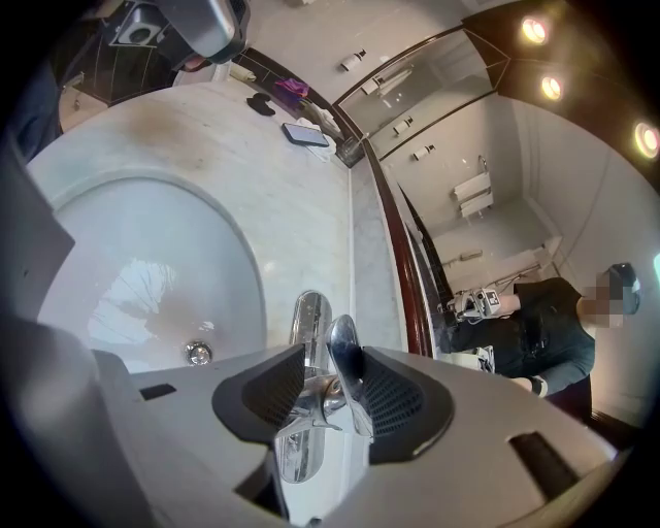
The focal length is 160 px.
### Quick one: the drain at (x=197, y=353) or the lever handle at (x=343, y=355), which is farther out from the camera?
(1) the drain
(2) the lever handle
1

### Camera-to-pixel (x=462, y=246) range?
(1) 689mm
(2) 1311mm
2

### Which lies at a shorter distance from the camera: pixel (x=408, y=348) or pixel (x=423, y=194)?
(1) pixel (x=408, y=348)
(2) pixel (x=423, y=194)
1

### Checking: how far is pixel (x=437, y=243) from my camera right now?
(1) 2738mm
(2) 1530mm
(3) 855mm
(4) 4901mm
2

